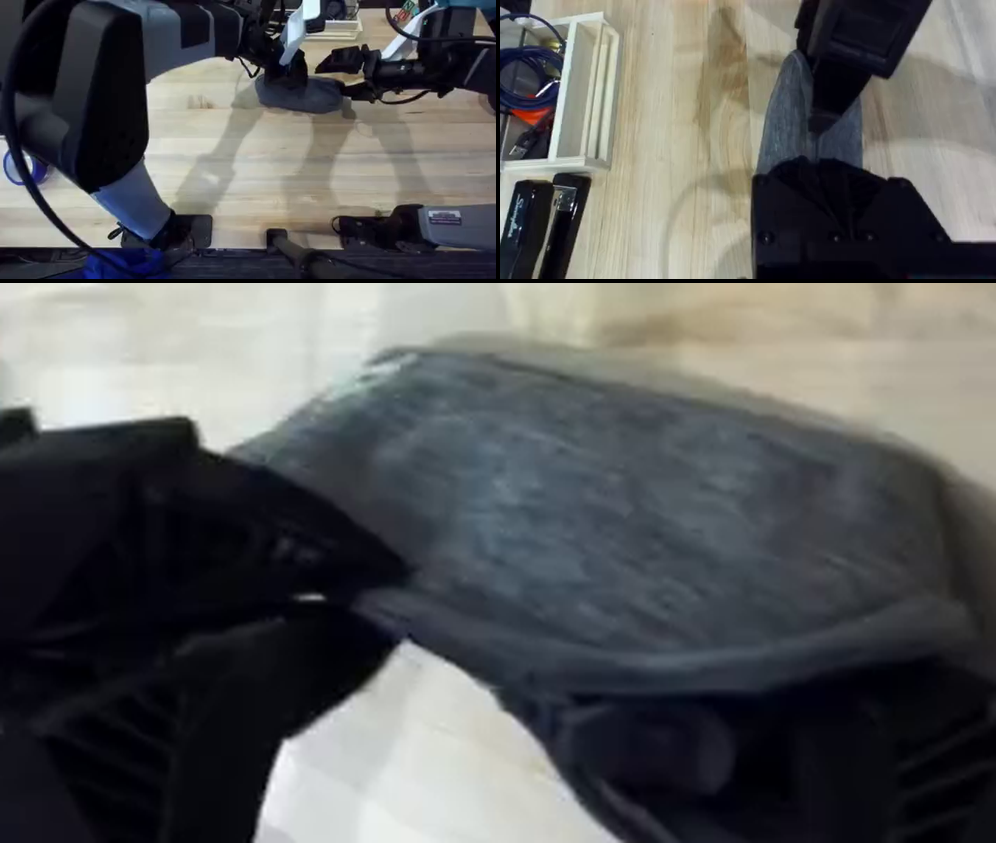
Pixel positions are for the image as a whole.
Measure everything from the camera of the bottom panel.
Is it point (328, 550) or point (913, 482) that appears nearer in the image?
point (913, 482)

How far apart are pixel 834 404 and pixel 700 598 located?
0.064 meters

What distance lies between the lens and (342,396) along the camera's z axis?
0.968ft

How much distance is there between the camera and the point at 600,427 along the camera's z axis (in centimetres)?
23.1

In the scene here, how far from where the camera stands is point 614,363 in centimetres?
28.2

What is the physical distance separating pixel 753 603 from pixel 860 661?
0.023m

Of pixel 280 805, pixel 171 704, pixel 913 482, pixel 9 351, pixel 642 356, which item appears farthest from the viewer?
pixel 9 351

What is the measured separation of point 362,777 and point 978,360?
0.306m

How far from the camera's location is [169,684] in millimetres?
166

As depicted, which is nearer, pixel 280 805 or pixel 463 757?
pixel 463 757

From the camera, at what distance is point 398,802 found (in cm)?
41.3

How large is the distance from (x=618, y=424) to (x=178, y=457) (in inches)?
3.85

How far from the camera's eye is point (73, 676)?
0.237 meters

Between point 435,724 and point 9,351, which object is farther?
point 9,351

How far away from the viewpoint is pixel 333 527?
0.234 m

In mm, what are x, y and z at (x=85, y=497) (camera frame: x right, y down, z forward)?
(-86, -14, 216)

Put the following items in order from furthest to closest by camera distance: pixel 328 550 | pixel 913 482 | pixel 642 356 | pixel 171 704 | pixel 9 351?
pixel 9 351 > pixel 642 356 > pixel 328 550 > pixel 913 482 > pixel 171 704

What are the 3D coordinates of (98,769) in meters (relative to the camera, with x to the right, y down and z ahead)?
(-0.057, 0.029, 0.147)

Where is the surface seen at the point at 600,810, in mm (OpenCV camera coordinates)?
(21, 50, 206)

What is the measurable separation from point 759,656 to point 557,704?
0.133 ft

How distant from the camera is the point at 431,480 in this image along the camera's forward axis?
0.800 feet

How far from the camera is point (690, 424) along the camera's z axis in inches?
8.83
